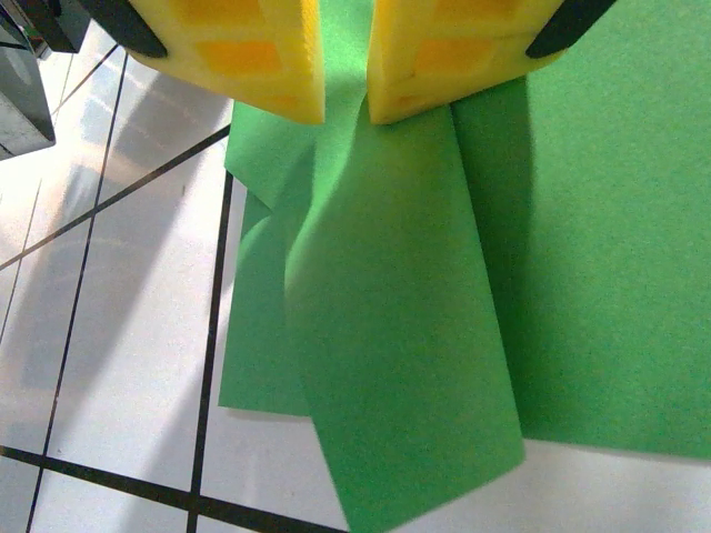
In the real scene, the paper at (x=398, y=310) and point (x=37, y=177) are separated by 295 mm, point to point.
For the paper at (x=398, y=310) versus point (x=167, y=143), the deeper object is point (x=167, y=143).
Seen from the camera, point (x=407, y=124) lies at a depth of 84 mm.
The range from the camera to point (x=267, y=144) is 112 mm.
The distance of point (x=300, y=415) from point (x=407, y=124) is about 60 mm.
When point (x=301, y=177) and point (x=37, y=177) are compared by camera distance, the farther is point (x=37, y=177).
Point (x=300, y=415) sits 85 mm from the camera.
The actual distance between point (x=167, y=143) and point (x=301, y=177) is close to 84 mm.
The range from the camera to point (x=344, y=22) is 103 mm.
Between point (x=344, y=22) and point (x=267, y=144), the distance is 34 mm.
